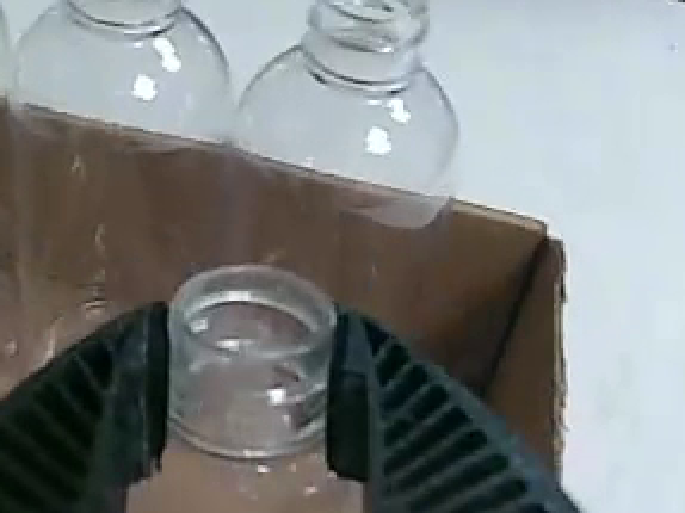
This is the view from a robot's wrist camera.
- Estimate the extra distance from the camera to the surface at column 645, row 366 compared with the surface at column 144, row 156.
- 0.100 m
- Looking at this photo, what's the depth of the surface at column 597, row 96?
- 0.401 m
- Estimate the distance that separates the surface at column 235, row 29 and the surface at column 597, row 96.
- 0.136 m
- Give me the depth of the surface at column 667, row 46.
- 0.438 m
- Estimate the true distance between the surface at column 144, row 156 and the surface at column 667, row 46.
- 0.301 m
